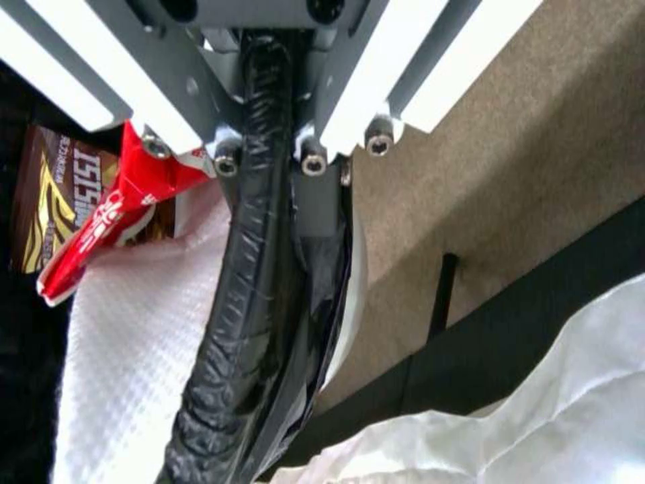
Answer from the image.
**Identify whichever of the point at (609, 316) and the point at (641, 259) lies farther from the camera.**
the point at (641, 259)

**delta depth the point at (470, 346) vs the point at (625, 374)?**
about 9 inches

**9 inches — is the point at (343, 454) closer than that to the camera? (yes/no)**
no

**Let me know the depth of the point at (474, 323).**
about 15 inches

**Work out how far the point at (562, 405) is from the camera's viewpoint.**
about 6 inches

